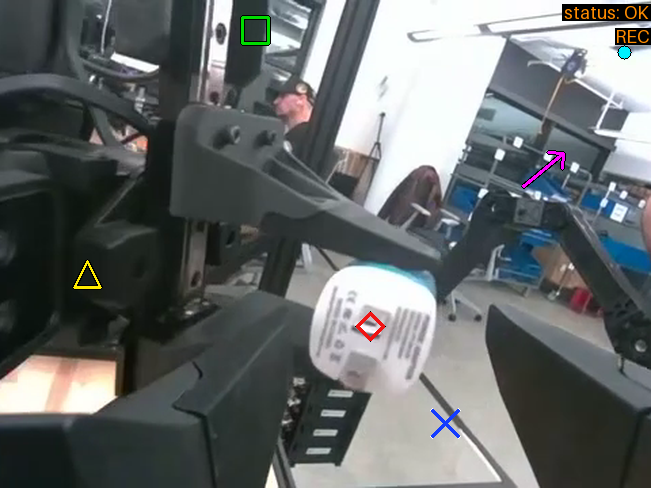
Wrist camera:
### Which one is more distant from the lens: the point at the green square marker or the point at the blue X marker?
point at the blue X marker

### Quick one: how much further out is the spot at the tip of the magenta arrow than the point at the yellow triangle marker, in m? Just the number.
5.2

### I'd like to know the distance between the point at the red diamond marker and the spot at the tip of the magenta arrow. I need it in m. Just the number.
6.1

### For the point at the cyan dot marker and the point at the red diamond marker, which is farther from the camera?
point at the cyan dot marker

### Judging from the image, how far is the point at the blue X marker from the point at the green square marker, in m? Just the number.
2.8

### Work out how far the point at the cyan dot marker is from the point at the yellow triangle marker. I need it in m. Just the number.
6.2

